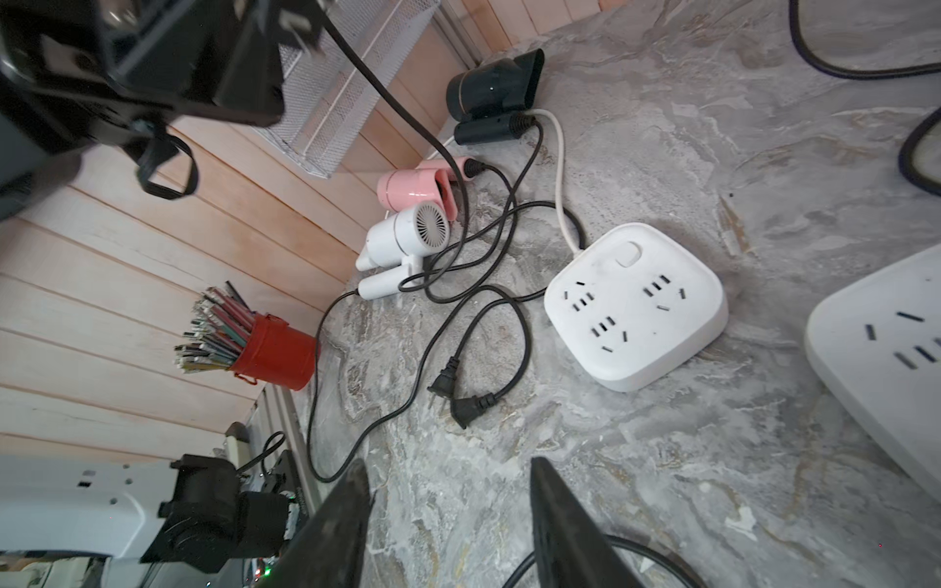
**Which way, left or right, should the light grey dryer @ (406,236) be dragged across the image to reach the strip @ (634,304)?
A: left
B: right**
B

**When the light grey dryer @ (406,236) is the comparison point, does the strip @ (634,304) sit farther from the camera or closer to it?
A: farther
B: closer**
B

